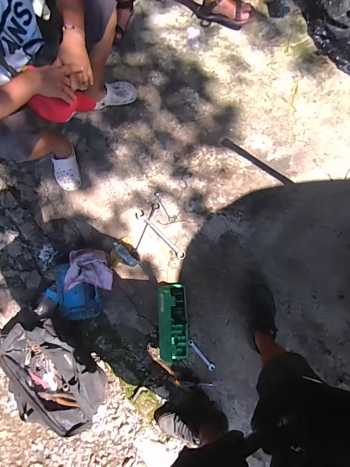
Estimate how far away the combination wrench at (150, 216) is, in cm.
118.7
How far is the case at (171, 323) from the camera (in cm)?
106.4
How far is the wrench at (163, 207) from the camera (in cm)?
120.7
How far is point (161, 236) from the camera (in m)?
1.176
